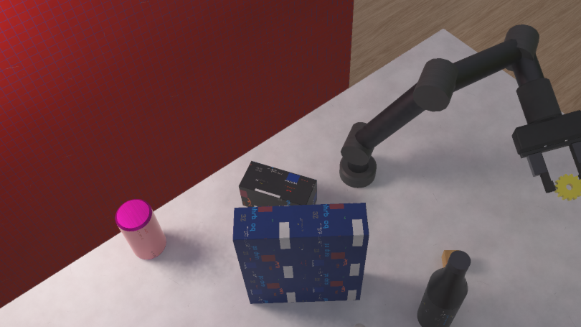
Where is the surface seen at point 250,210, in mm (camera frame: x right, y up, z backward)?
(-60, -70, -857)

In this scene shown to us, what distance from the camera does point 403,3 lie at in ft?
8.357

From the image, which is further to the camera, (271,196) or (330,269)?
(271,196)

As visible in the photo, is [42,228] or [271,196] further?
[42,228]

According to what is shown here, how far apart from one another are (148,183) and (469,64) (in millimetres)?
1041

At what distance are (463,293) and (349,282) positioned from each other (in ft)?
0.617

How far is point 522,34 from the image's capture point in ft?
3.263

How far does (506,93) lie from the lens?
1292 millimetres

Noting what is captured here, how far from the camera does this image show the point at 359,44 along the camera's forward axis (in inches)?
94.91

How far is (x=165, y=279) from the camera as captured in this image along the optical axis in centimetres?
107.0

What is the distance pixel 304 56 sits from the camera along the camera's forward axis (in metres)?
1.725

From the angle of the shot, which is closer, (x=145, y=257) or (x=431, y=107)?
(x=431, y=107)

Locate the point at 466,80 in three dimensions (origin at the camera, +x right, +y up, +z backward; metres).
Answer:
(0.281, 0.132, -0.908)

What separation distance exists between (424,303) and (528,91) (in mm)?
402

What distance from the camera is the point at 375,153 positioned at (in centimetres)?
121.4

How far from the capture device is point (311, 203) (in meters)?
1.108

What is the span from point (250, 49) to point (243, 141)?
1.187 ft
